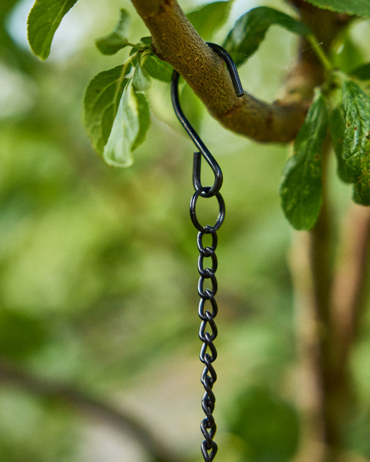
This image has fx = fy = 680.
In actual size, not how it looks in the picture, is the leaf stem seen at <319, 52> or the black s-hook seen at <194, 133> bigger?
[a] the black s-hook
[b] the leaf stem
[a]
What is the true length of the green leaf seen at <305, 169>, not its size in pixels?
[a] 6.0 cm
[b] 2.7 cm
[a]
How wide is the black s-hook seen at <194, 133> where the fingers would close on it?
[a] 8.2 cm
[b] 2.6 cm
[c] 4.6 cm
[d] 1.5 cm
[b]
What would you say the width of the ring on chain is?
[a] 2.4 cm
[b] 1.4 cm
[b]
